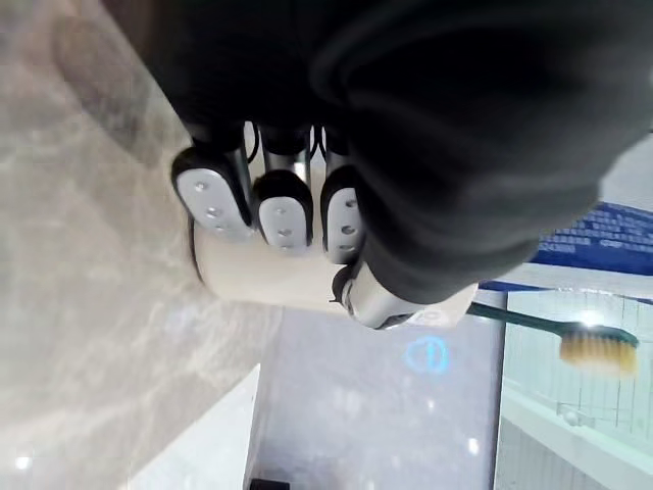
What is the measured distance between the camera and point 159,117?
98 mm

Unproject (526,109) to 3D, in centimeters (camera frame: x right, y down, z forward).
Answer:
(2.7, -2.1, 4.4)

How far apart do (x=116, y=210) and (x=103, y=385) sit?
0.051 m

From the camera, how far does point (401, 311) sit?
4.25 inches

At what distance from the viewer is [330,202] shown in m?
0.095

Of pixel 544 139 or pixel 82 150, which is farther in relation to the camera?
pixel 82 150

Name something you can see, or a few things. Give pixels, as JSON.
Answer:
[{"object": "toothbrush", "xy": [597, 347]}]

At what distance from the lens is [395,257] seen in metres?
0.081

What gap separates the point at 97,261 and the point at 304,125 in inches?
2.56

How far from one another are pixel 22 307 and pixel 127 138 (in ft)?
0.159

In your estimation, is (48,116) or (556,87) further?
(48,116)

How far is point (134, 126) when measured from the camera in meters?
0.087

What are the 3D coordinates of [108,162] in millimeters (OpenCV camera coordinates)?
(-58, -24, 80)

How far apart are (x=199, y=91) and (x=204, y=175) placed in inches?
0.95

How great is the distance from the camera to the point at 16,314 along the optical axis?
6.2 cm

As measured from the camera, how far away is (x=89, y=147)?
0.240ft

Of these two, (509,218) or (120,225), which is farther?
(120,225)

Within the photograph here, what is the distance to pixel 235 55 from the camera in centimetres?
6.1
